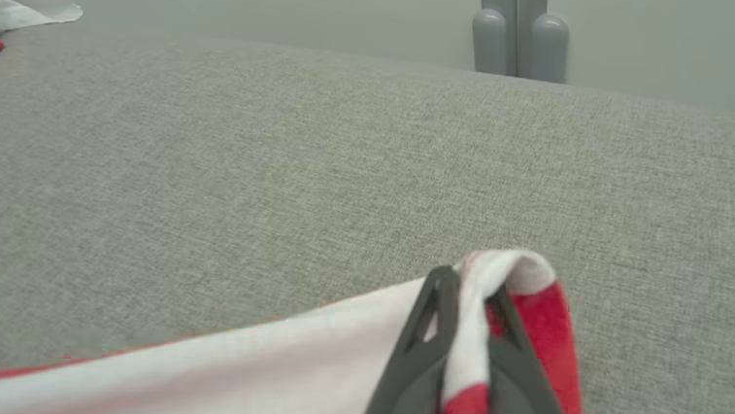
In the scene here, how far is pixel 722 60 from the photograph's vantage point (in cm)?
41.2

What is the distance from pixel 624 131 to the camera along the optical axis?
19.0 centimetres

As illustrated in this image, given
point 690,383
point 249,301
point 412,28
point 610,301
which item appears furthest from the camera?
point 412,28

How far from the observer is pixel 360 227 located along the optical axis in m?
0.18

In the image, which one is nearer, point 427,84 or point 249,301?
point 249,301

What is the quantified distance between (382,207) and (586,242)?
0.08m

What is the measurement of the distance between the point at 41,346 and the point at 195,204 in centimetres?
7.1

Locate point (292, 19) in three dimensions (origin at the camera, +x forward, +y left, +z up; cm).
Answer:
(67.3, 9.5, 24.6)

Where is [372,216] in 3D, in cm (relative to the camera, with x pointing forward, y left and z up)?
(18.2, -0.2, -0.4)

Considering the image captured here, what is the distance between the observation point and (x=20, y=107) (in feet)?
1.00

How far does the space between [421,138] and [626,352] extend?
121mm

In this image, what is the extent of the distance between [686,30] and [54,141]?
49.2cm

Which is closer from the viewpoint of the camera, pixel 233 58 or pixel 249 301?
pixel 249 301

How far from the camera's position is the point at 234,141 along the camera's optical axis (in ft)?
0.77

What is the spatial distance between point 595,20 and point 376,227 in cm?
40.4

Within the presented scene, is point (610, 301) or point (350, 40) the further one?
point (350, 40)

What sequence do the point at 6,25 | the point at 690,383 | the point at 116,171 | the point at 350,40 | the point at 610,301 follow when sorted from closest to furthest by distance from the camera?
1. the point at 690,383
2. the point at 610,301
3. the point at 116,171
4. the point at 6,25
5. the point at 350,40

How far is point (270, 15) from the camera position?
0.69m

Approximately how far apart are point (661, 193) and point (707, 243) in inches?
1.00

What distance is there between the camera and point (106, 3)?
86.3 centimetres

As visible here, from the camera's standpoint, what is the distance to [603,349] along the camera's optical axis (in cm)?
12.7

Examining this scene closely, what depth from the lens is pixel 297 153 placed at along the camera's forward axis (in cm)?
21.8

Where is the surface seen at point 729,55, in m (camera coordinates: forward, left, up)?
(0.405, -0.335, 0.143)
